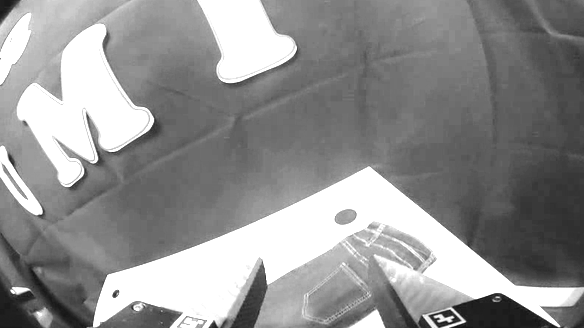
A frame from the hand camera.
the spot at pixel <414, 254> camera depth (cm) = 34
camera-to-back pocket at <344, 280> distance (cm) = 35
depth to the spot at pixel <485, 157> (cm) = 51
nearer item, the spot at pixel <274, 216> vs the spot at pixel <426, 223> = spot at pixel <426, 223>
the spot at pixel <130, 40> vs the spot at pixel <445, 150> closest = spot at pixel <130, 40>
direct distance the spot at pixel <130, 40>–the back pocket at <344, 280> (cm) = 65
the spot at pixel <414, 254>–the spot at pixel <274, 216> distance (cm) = 38
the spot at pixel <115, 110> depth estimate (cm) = 39
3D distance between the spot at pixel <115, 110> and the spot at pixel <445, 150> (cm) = 82
